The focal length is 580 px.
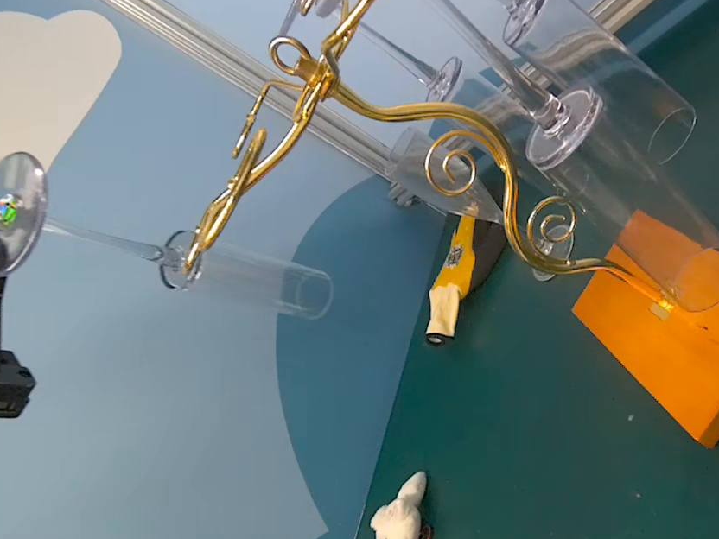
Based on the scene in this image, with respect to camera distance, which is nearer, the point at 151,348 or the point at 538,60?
the point at 538,60

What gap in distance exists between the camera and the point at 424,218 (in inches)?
43.10

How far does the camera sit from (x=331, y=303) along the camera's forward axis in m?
0.982

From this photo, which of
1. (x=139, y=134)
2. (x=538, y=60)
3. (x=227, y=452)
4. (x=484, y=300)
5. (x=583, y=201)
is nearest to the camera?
(x=583, y=201)

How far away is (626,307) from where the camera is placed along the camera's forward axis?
0.467 meters

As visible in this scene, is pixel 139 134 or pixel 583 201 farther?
pixel 139 134

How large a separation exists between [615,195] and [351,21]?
0.141 metres

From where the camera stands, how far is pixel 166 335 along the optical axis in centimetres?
88.4

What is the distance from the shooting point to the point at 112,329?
86.4cm

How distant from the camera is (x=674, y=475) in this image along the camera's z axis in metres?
0.369

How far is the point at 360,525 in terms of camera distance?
826 millimetres

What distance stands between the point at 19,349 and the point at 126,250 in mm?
161

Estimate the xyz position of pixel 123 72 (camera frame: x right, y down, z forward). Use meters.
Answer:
(-0.304, -0.251, 0.963)

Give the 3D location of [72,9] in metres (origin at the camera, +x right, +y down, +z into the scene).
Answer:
(-0.361, -0.322, 0.962)

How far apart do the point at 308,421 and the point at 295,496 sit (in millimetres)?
102

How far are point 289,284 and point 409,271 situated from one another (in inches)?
8.22

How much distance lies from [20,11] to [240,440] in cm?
58.9

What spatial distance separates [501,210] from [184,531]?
0.633m

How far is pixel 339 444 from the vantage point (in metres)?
0.922

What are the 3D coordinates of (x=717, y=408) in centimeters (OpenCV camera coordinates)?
(23.8, 8.6, 33.8)

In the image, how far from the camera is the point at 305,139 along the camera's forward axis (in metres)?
1.046

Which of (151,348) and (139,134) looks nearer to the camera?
(151,348)

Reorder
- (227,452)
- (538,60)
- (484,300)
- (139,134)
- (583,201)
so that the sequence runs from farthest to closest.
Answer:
1. (139,134)
2. (227,452)
3. (484,300)
4. (538,60)
5. (583,201)
